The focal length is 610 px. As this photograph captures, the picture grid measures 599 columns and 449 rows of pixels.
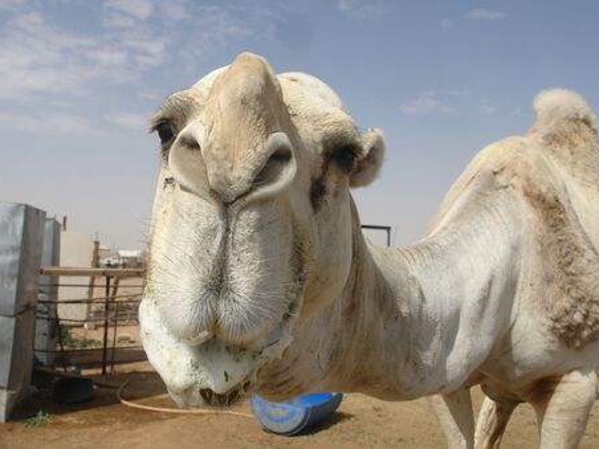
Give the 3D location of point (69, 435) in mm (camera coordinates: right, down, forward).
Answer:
(-2871, 2630, 7513)

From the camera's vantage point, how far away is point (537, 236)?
3397mm

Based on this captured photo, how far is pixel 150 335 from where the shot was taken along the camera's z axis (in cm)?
148

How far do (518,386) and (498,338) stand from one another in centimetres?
42

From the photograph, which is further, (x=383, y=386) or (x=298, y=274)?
(x=383, y=386)

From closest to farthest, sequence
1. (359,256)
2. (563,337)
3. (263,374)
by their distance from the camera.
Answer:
(263,374)
(359,256)
(563,337)

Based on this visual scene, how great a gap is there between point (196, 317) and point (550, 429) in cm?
271

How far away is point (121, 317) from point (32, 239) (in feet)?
35.3

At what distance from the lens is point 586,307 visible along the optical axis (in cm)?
330

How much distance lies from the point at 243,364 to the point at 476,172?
8.93ft

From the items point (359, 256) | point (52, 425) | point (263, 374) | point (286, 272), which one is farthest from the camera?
point (52, 425)

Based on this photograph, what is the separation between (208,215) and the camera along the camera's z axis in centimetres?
136

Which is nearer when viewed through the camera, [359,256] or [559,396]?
[359,256]

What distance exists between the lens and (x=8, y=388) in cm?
792

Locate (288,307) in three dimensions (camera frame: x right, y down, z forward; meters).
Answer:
(-0.03, 0.22, 1.57)

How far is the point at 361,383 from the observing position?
2.50m

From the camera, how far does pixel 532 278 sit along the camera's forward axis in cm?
329

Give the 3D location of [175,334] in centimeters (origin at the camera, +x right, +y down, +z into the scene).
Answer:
(-28, 25, 139)

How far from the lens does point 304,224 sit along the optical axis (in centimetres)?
166

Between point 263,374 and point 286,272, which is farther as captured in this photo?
point 263,374

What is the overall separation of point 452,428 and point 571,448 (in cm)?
80

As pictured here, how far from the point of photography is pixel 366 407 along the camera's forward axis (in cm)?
890

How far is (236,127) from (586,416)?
115 inches
